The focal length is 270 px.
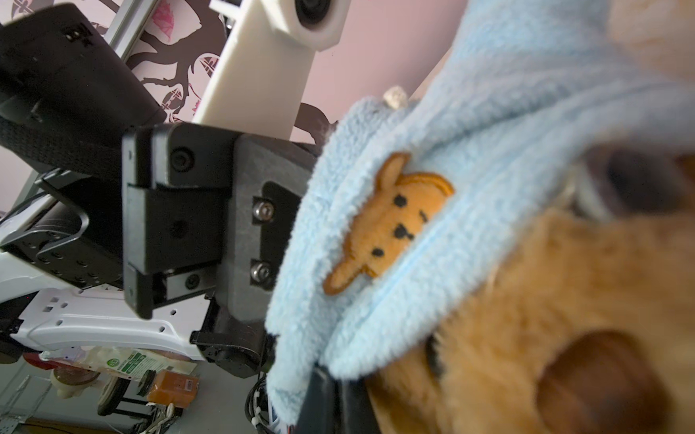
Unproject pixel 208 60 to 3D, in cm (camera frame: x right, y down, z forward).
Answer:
(-25.2, -26.7, 46.2)

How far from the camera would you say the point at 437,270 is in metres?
0.056

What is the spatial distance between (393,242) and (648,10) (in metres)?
0.423

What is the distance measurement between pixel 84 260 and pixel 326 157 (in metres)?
0.189

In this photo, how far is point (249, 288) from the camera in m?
0.100

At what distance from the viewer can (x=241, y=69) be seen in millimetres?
101

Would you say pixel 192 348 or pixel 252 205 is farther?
pixel 192 348

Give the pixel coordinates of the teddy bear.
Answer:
(522,301)

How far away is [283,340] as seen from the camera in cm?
7.8

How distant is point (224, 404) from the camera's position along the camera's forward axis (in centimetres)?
47.4

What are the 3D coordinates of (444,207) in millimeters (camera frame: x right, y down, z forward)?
(20, -2, 57)

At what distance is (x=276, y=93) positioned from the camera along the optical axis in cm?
11.5

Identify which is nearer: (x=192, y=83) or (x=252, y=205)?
(x=252, y=205)

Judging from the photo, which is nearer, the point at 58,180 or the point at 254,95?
the point at 254,95

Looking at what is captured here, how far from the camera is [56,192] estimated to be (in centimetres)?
14.0

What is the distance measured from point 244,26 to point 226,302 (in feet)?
0.326

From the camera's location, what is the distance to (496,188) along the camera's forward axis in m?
0.051
